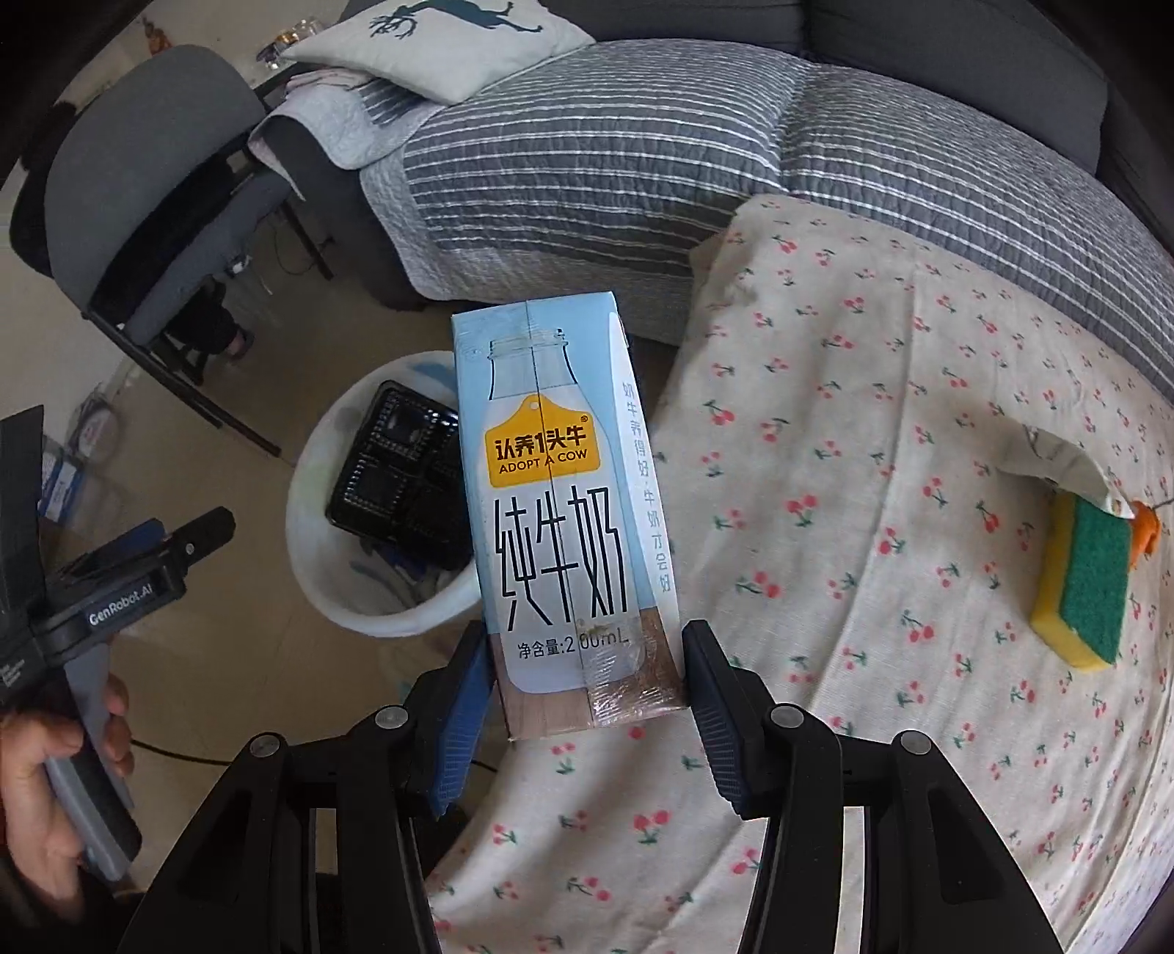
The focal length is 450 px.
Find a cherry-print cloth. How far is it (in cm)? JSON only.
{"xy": [880, 412], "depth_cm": 19.6}
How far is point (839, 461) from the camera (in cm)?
19.2
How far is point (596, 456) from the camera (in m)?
0.109
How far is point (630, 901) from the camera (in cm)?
13.7
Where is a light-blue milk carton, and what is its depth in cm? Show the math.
Pixel: (565, 500)
Edge pixels: (472, 529), (659, 499)
Apparent size = √((659 - 472)² + (529 - 499)²) = 189 px
Actual size ≈ 4.6 cm
Depth = focal length · actual size / apparent size = 450 · 4.6 / 189 = 11.0 cm
